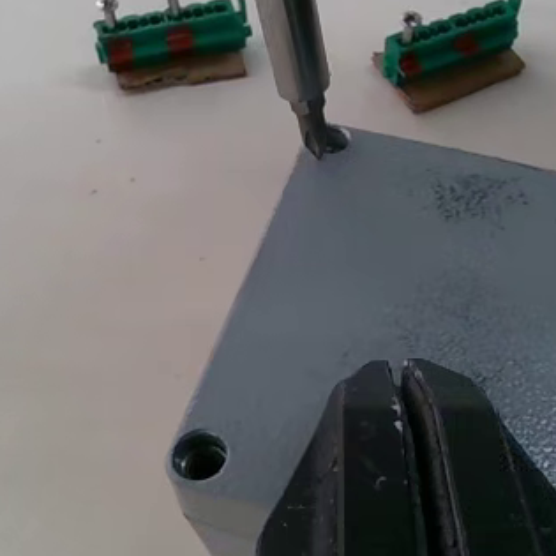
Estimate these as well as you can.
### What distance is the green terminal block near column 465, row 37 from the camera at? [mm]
210 millimetres

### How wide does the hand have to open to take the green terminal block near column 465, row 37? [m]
0.014 metres

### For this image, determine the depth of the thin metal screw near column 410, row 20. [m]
0.201 metres

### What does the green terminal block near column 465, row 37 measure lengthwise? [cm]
4.5 centimetres

